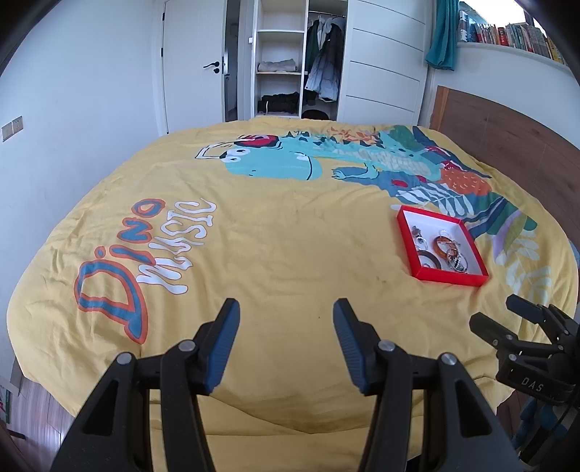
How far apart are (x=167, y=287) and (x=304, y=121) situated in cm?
123.2

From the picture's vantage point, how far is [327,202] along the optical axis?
21.35 inches

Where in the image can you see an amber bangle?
(443,244)

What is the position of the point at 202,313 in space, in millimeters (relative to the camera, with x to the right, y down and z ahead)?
(-123, 100, 297)

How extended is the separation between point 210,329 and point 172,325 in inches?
9.57

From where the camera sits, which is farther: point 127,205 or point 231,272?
point 127,205

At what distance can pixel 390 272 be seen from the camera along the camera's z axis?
383 millimetres

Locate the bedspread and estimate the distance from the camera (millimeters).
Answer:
(254,254), 403 millimeters

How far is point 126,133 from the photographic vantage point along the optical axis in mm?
1468

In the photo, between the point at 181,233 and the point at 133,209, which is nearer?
the point at 181,233

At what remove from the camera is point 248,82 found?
1.321 metres

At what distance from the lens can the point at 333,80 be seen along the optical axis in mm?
1318

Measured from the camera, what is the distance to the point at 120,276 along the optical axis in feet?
1.055

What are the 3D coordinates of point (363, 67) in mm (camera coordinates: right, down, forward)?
(571, -1326, 1204)

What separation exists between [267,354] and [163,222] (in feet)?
1.212

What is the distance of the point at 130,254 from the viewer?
36.1 cm

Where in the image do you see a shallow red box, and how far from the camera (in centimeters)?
[451,279], 35.5 centimeters

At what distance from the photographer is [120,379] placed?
5.0 cm

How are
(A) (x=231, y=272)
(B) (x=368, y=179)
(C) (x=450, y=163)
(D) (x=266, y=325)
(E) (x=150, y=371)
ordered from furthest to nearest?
(C) (x=450, y=163), (B) (x=368, y=179), (A) (x=231, y=272), (D) (x=266, y=325), (E) (x=150, y=371)

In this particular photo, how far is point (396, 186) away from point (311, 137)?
490 mm
